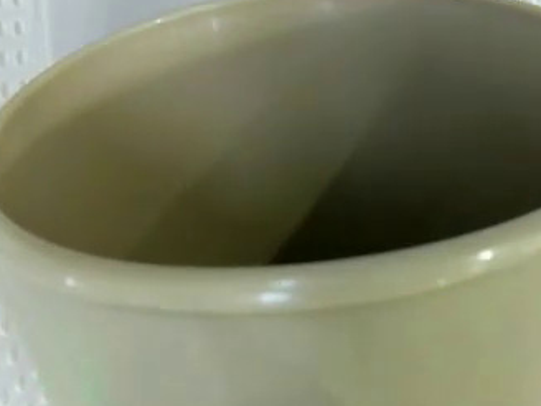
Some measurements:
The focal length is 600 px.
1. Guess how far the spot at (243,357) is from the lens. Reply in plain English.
Seen from the camera, the spot at (243,357) lies at a depth of 5.2 centimetres.
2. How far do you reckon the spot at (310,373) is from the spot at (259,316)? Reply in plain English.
A straight line from the spot at (310,373) to the spot at (259,316) would be 0.8 centimetres long.
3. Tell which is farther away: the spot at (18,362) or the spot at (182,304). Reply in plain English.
Of the spot at (18,362) and the spot at (182,304), the one farther from the camera is the spot at (18,362).
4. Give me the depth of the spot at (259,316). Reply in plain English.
The spot at (259,316) lies at roughly 4.9 centimetres from the camera.
